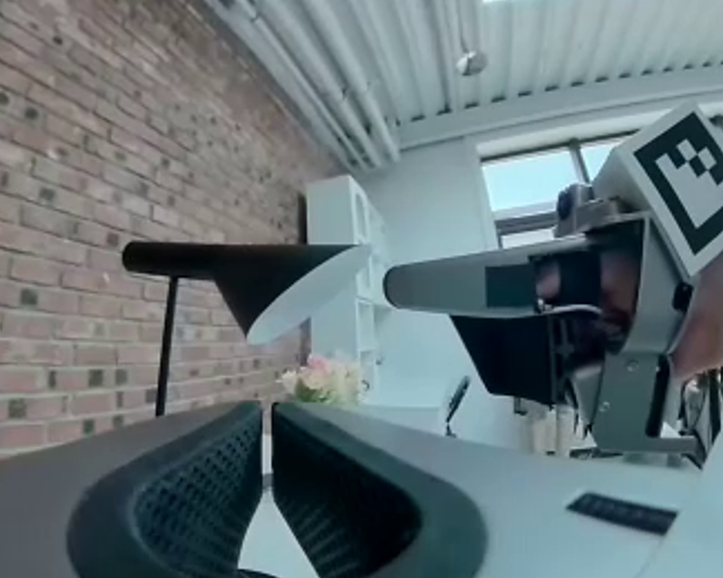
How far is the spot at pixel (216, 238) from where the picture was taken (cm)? 111.0 cm.
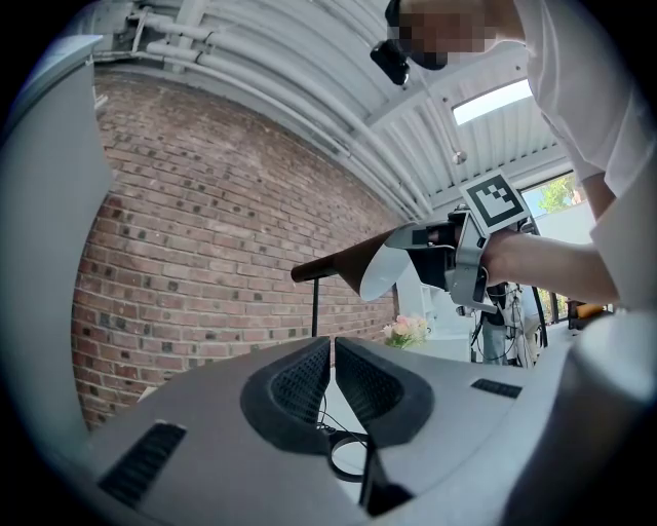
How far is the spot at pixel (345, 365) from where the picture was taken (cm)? 9.0 cm.
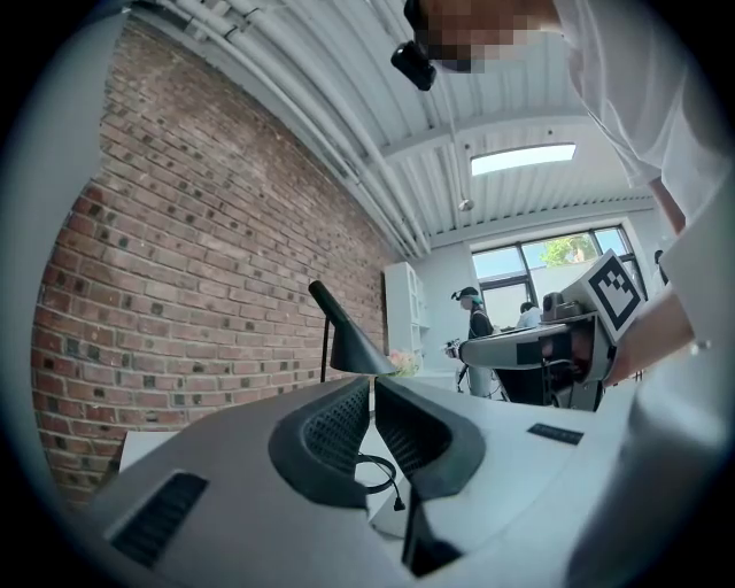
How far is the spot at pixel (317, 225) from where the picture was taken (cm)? 113.4 cm.
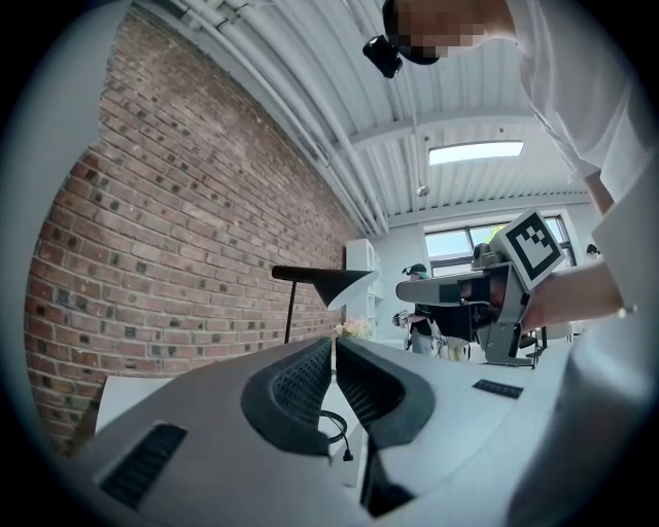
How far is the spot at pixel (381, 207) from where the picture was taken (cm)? 274.5 cm.
